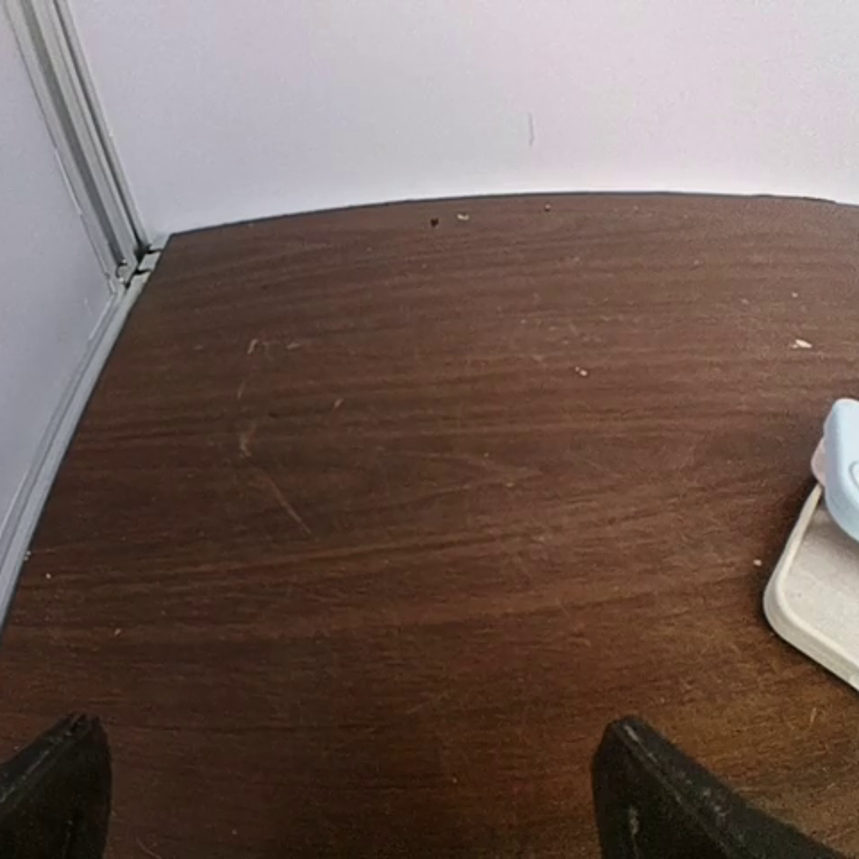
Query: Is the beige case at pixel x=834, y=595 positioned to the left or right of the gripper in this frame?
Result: I'm going with right.
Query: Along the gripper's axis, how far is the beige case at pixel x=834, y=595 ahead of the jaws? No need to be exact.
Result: 6 cm from the fingertips.
